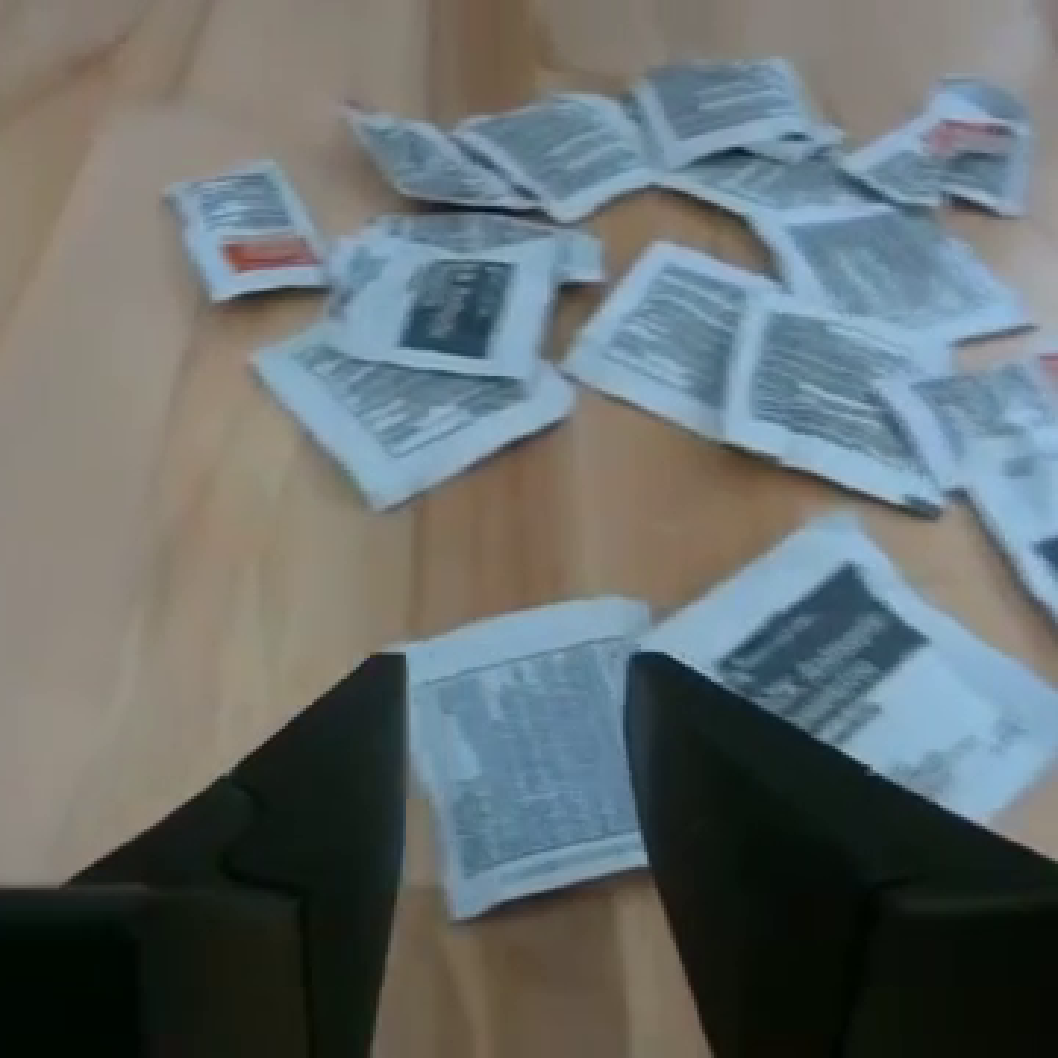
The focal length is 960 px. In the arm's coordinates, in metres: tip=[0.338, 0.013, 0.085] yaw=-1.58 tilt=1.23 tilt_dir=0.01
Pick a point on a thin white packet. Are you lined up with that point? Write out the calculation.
Thin white packet: pixel (248, 233)
Going straight down, the gripper lands at: (523, 906)
Offset right in the picture ≈ -0.059 m
Offset up in the picture ≈ 0.165 m
Picture right, in the arm's axes = (cos(yaw), sin(yaw)) = (cos(-1.58), sin(-1.58)) = (-0.009, -1.000)
Picture up, in the arm's axes = (-sin(yaw), cos(yaw)) = (1.000, -0.009)
Move = offset right · picture right + offset up · picture up = -0.059 · (-0.009, -1.000) + 0.165 · (1.000, -0.009) = (0.166, 0.058) m
New position = tip + move = (0.338, 0.013) + (0.166, 0.058) = (0.504, 0.071) m
Distance to move = √(0.166² + 0.058²) = 0.176 m
Lined up (within 0.02 m)? 0.176 ≥ 0.02, so no
